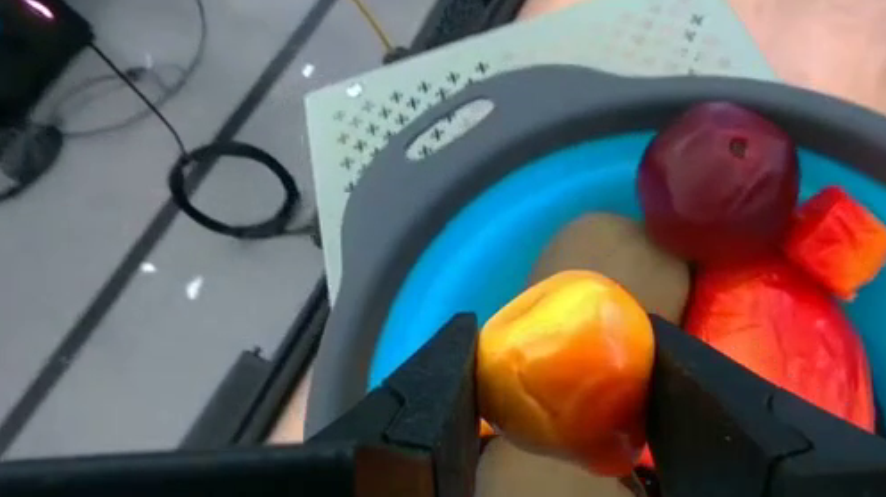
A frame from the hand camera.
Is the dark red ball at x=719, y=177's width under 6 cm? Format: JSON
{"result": true}
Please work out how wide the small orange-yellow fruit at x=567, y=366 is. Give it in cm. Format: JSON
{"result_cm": 2.6}
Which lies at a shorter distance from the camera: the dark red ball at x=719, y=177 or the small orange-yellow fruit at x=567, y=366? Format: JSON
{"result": "small orange-yellow fruit"}
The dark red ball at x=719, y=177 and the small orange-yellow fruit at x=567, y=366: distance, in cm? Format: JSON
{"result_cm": 9.4}
